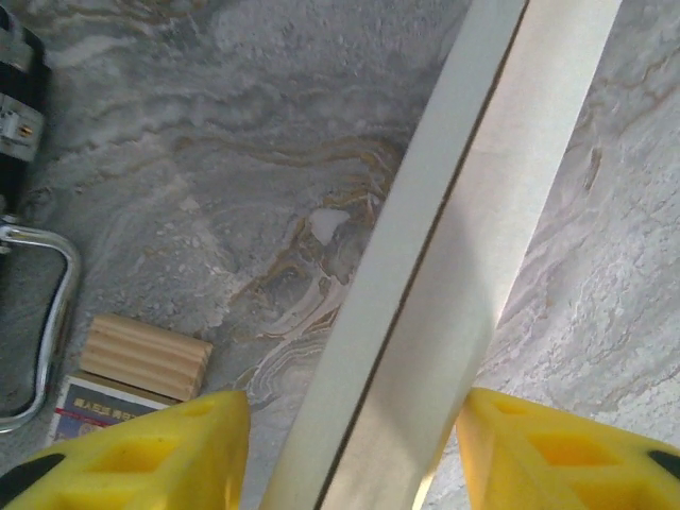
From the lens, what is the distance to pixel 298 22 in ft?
0.757

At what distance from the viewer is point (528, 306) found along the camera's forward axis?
0.737 feet

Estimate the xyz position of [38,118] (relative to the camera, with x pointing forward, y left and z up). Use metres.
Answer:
(0.214, 0.159, 0.071)

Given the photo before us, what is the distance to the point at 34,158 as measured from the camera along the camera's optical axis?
22.9 cm

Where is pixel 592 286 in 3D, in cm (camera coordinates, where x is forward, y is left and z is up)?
(22.5, -13.4, -1.7)

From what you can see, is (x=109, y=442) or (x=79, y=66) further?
(x=79, y=66)

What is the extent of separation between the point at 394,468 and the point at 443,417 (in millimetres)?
15

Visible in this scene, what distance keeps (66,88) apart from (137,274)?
11.2 centimetres

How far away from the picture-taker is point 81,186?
8.99 inches

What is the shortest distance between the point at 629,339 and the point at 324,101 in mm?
211

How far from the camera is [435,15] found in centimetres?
23.0

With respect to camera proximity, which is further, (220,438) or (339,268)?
(339,268)

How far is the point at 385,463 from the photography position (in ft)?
0.279

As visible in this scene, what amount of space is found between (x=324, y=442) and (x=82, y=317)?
0.198 metres

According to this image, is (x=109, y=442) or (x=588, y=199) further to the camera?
(x=588, y=199)

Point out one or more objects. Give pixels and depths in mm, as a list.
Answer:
- paper box (446, 255): 89 mm

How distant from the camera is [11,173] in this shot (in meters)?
0.208

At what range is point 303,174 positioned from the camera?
22.8 centimetres
